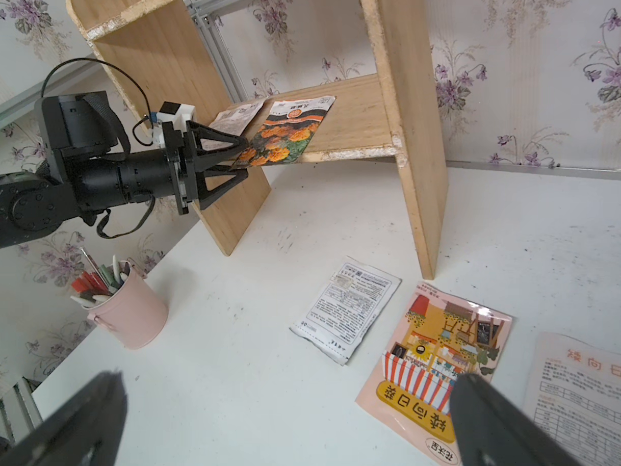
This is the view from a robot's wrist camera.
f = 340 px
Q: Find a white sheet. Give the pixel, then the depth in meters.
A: column 609, row 410, 0.315 m
